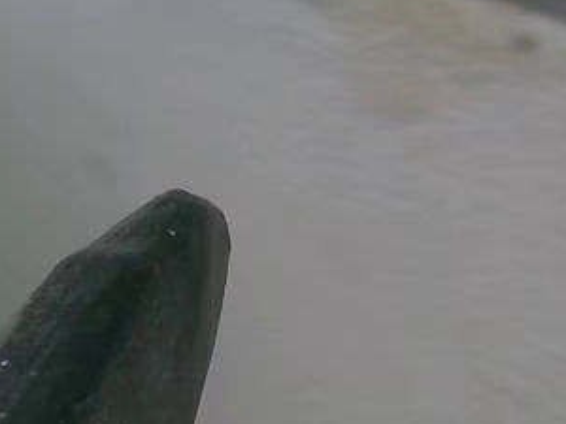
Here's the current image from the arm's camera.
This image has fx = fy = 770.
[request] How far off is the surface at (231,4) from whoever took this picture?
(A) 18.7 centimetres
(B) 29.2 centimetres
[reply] B
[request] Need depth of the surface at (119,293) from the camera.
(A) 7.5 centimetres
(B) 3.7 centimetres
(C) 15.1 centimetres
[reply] A
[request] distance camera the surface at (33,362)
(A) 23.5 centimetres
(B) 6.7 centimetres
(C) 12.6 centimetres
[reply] B
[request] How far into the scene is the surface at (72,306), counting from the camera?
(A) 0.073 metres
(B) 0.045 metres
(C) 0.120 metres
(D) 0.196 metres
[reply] A
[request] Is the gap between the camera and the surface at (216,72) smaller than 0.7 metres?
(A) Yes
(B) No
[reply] A
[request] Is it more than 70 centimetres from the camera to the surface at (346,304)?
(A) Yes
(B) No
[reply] B
